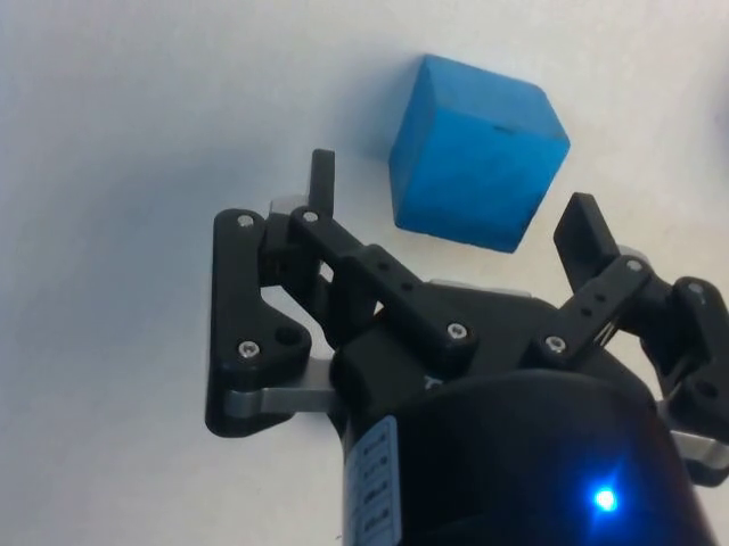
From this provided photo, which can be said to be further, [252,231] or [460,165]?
[460,165]

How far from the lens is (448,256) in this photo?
12.84 inches

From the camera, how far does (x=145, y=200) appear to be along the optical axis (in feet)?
1.001

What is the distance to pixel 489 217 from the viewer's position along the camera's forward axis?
0.249 metres

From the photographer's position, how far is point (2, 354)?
0.361 meters

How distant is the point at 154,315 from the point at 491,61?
0.200m

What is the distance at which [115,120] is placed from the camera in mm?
281

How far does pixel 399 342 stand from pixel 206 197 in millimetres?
183

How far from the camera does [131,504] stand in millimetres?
446

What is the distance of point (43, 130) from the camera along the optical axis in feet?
0.931

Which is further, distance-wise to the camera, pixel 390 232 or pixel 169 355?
pixel 169 355

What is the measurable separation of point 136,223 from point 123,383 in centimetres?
10.7

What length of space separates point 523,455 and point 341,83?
0.657 feet

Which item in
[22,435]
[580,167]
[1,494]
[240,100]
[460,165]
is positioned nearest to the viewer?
[460,165]

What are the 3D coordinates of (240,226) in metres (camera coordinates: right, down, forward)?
(-0.032, -0.015, 0.178)

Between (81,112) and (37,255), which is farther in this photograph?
(37,255)

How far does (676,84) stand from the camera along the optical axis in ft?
0.904

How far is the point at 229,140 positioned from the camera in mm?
288

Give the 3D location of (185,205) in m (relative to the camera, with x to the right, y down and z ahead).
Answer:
(-0.080, -0.035, 0.307)

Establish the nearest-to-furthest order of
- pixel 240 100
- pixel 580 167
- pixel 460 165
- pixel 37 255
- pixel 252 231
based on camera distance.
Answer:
pixel 252 231
pixel 460 165
pixel 240 100
pixel 580 167
pixel 37 255

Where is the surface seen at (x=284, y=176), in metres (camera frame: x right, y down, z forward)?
(-0.036, -0.047, 0.299)

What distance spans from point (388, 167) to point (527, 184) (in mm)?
70

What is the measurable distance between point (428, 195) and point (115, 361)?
210 mm
